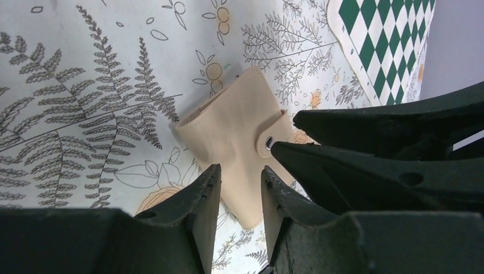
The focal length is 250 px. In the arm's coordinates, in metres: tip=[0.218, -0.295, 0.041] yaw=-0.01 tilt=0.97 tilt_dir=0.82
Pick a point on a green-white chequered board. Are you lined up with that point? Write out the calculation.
Green-white chequered board: at (378, 27)
Where the gripper would land if it went straight down: (208, 159)
Gap right in the picture ≈ 0.282 m
Gap up in the picture ≈ 0.130 m
Picture right, in the arm's axes = (cos(yaw), sin(yaw)) = (cos(-0.01), sin(-0.01)) = (1.000, -0.010)
Picture up, in the arm's axes = (-sin(yaw), cos(yaw)) = (0.010, 1.000)
Move = gap right × picture right + gap up × picture up = 0.282 × (1.000, -0.010) + 0.130 × (0.010, 1.000) = (0.283, 0.127) m
New position = tip + move = (0.218, -0.295) + (0.283, 0.127) = (0.501, -0.168) m
Distance to move = √(0.283² + 0.127²) = 0.310 m
Lined up (within 0.02 m)? 0.310 ≥ 0.02, so no
